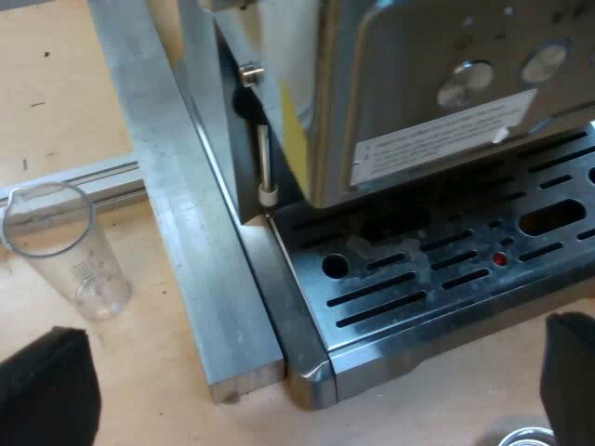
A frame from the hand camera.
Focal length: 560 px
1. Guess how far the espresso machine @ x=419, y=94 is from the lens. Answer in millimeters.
171 millimeters
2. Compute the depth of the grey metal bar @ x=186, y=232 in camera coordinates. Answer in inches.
15.9 inches
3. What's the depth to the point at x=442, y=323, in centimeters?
37.4 centimeters
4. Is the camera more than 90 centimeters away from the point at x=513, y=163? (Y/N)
N
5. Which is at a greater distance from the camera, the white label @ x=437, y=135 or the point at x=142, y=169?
the point at x=142, y=169
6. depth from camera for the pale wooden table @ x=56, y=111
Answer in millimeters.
522 millimeters
